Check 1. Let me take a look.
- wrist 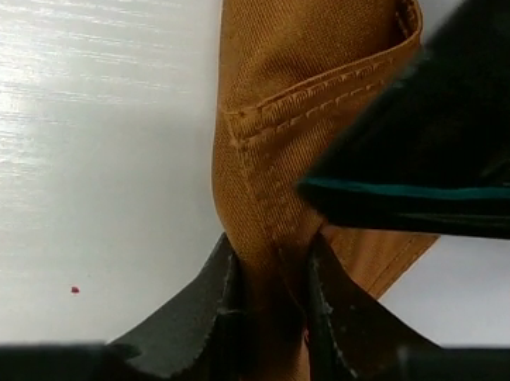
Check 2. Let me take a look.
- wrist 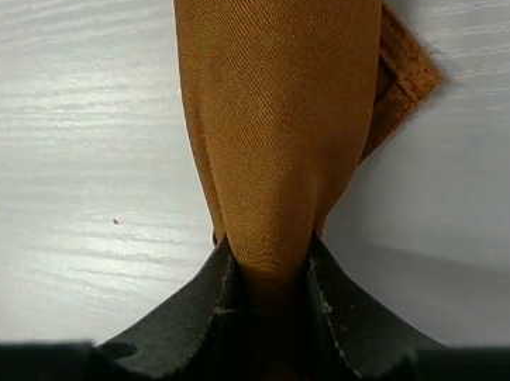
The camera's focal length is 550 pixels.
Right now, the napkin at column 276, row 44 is 60 millimetres from the gripper tips.
